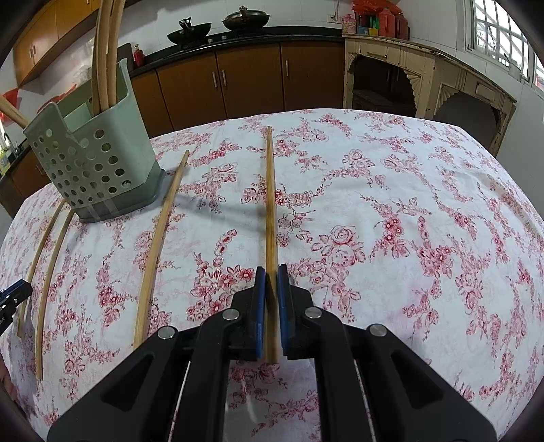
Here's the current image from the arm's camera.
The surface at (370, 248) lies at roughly 13.9 cm from the camera.
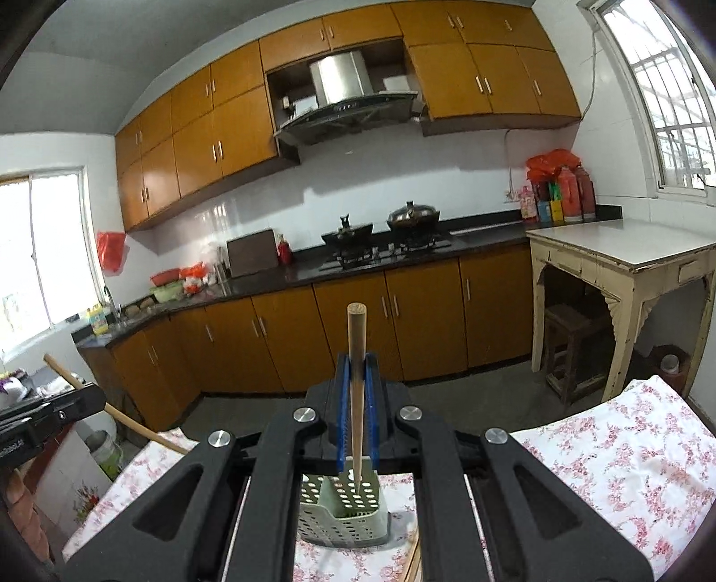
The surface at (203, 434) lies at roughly 139.1 cm from the camera.
